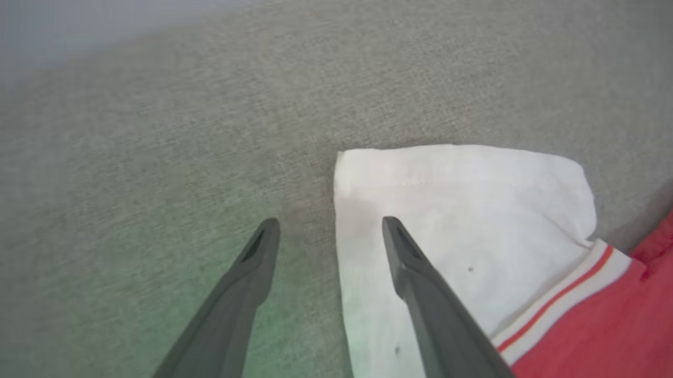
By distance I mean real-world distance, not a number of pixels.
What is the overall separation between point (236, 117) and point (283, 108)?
2.9cm

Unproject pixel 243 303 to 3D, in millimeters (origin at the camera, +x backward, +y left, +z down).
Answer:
(-68, 25, 34)

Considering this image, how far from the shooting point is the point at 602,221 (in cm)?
17.4

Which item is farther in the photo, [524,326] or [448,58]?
[448,58]

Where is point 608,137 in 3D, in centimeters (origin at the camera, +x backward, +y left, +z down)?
(-19.0, -21.3, -3.3)

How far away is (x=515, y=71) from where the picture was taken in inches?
7.47

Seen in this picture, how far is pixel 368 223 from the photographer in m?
0.147

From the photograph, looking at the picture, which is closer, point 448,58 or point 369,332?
point 369,332

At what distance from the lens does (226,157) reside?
0.149m

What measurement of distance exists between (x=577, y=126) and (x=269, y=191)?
0.230 metres

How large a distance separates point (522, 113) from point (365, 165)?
12.8 cm

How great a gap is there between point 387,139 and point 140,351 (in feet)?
0.590

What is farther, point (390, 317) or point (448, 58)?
point (448, 58)

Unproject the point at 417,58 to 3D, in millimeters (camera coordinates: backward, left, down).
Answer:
(-180, -57, -86)

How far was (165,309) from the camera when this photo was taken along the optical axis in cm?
13.0

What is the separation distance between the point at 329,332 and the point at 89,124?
0.603ft

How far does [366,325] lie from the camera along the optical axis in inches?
5.37

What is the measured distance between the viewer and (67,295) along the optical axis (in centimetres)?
12.6

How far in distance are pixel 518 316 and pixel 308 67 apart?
197 millimetres

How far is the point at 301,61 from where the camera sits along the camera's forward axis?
0.165 m

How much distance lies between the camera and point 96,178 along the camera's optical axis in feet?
0.456
